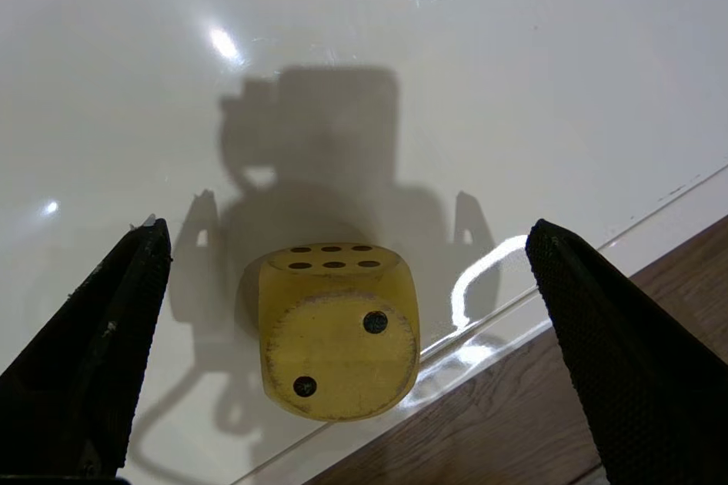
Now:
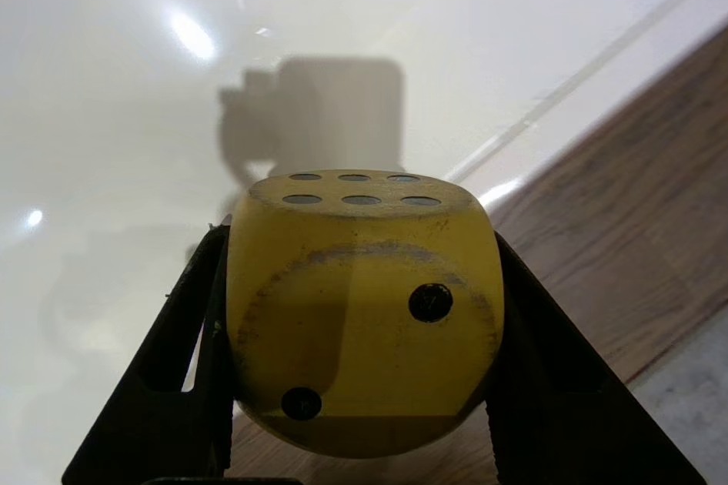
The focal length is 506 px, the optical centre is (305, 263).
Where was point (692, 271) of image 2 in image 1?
[722, 330]
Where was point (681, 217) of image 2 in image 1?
[715, 277]
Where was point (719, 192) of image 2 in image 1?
out of view
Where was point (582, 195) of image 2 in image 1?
hidden
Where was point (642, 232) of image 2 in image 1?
[676, 289]
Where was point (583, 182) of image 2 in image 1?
hidden
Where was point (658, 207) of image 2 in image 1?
[693, 266]
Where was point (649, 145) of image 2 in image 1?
hidden
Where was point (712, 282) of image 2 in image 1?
out of view
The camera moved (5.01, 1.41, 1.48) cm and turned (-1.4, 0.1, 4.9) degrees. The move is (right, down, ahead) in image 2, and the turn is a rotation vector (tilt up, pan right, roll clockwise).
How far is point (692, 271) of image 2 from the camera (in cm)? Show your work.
Match in image 1: (722, 330)
Lens distortion: small
Without the rotation = (722, 330) rotated by (1.4, -0.1, -4.9) degrees = (723, 282)
Shift in x = 723 − 692 = 31 px
Pixels from centre = 723 − 305 = 418 px
Depth = (focal length × move right − pixels from centre × move ahead) ÷ shift = (506 × 5.01 − 418 × 1.48) ÷ 31 = (2535.06 − 618.64) ÷ 31 = 1916.42 ÷ 31 = 61.8 cm
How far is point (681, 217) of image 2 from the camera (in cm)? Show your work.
Match in image 1: (715, 277)
Lens distortion: small
Without the rotation = (715, 277) rotated by (1.4, -0.1, -4.9) degrees = (713, 230)
Shift in x = 713 − 681 = 32 px
Pixels from centre = 713 − 305 = 408 px
Depth = (focal length × move right − pixels from centre × move ahead) ÷ shift = (506 × 5.01 − 408 × 1.48) ÷ 32 = (2535.06 − 603.84) ÷ 32 = 1931.22 ÷ 32 = 60.4 cm
